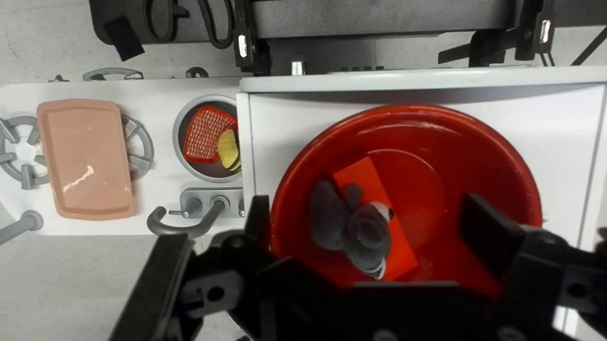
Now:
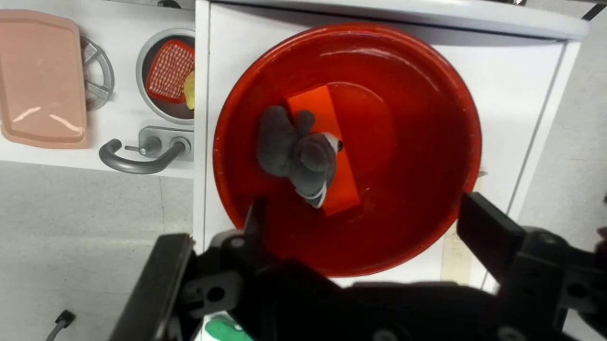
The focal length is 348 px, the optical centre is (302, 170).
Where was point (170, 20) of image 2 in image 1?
[200, 88]
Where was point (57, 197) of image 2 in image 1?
[105, 259]
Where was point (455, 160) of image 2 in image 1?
[513, 219]
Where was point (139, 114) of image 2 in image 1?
[179, 178]
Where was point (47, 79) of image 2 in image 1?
[94, 157]
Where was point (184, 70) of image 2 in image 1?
[217, 132]
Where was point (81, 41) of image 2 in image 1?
[122, 119]
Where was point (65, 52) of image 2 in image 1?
[109, 131]
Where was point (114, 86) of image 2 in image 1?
[154, 155]
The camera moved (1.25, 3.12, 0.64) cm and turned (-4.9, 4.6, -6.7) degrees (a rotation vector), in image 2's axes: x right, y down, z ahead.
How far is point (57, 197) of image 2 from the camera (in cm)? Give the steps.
Same point in image 1: (105, 259)
Lens distortion: small
Corrected for the turn = (105, 259) rotated by (4.9, -4.6, 6.7) degrees = (62, 206)
Parallax in y = 206 − 197 = 9 px, too small to triangulate
Depth ≈ 117.8 cm
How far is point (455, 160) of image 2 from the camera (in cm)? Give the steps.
Same point in image 1: (513, 219)
Lens distortion: small
Corrected for the turn = (513, 219) rotated by (4.9, -4.6, 6.7) degrees = (470, 209)
Parallax in y = 209 − 160 = 49 px
Pixels from centre = 209 − 170 = 39 px
Depth = (focal length × move down − pixels from centre × move ahead) ÷ parallax = (348 × 3.12 − 39 × 0.64) ÷ 49 = (1085.76 − 24.96) ÷ 49 = 1060.8 ÷ 49 = 21.6 cm
